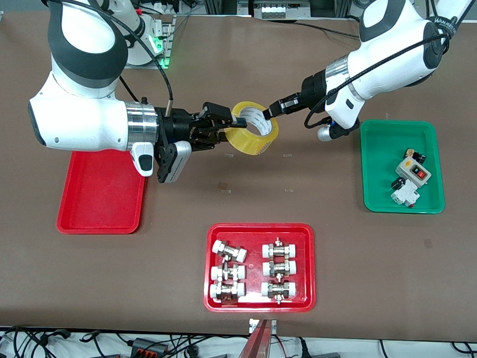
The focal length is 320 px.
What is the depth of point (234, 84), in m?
1.24
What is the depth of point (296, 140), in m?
1.17
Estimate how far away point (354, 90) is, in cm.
55.5
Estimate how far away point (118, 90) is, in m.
1.24
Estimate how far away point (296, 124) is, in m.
1.19
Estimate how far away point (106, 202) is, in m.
1.09
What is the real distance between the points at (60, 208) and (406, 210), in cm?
113.8
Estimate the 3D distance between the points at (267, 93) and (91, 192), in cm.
71.4
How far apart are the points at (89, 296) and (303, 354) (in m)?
0.67
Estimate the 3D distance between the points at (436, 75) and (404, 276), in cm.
77.9
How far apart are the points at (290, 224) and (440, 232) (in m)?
0.49
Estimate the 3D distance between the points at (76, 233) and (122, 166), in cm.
25.9
